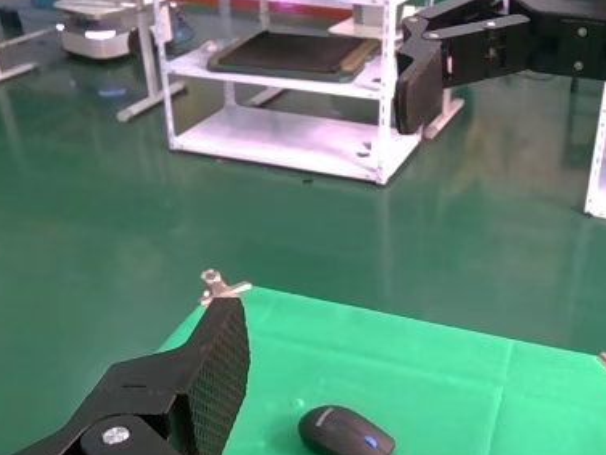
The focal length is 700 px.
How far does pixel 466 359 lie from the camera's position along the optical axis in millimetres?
845

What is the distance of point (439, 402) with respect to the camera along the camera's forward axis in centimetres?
78.2

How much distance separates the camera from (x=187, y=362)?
13.3cm

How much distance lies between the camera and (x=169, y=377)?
0.13 m

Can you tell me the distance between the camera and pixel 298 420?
0.78m

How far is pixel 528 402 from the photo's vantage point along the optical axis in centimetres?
77.2

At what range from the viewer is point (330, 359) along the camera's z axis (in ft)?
2.83

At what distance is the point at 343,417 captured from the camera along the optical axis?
0.74m

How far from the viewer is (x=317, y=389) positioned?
81.5 cm
